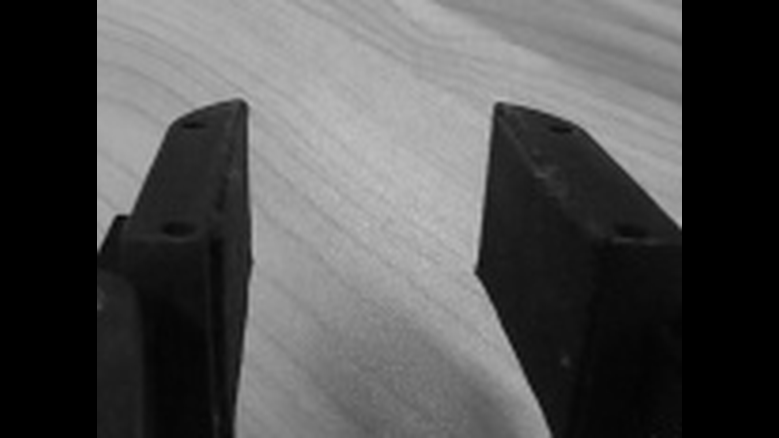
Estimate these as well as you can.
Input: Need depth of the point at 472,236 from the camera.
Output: 13.6 centimeters
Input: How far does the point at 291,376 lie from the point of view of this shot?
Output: 12.5 centimeters
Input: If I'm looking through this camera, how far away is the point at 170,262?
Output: 7.1 centimeters
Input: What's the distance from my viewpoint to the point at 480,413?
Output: 12.0 centimeters
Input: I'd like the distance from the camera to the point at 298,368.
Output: 12.5 centimeters
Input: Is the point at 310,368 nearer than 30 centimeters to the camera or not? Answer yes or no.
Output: yes
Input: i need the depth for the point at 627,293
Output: 7.5 centimeters
